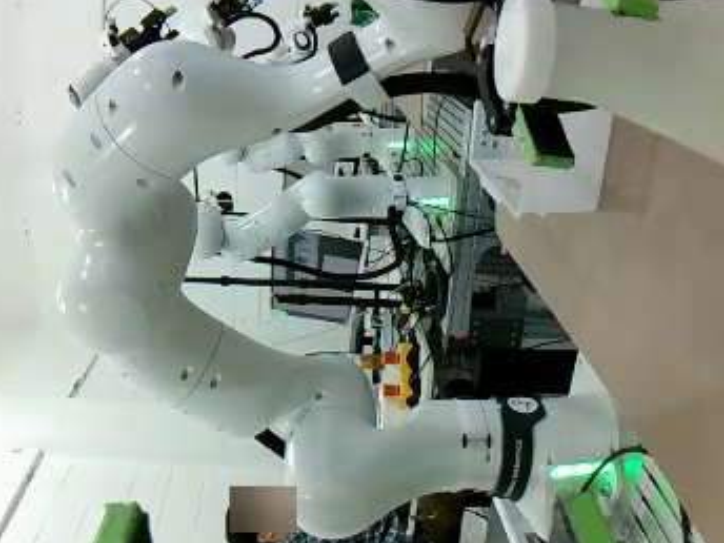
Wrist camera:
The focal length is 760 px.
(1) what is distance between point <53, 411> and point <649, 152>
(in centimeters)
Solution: 396.3 cm
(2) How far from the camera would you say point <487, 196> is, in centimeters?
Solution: 183.2 cm
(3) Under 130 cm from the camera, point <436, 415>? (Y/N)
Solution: Y
